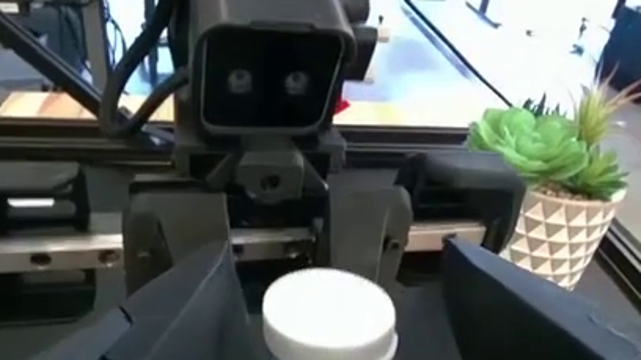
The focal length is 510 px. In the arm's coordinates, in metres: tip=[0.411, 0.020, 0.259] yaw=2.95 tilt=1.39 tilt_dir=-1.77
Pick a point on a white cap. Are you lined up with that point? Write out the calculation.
White cap: pixel (325, 307)
Where the gripper would land if lowered vertically: (347, 273)
Offset right in the image ≈ -0.005 m
Offset up in the image ≈ -0.012 m
Image right, in the arm's axes = (cos(yaw), sin(yaw)) = (cos(2.95), sin(2.95)) = (-0.982, 0.190)
Image up, in the arm's axes = (-sin(yaw), cos(yaw)) = (-0.190, -0.982)
Move = offset right × image right + offset up × image up = -0.005 × (-0.982, 0.190) + (-0.012) × (-0.190, -0.982) = (0.007, 0.011) m
Goal = tip + move = (0.411, 0.020) + (0.007, 0.011) = (0.418, 0.031) m
Length of the move = √(0.007² + 0.011²) = 0.013 m
Lined up (within 0.02 m)? 0.013 < 0.02, so yes
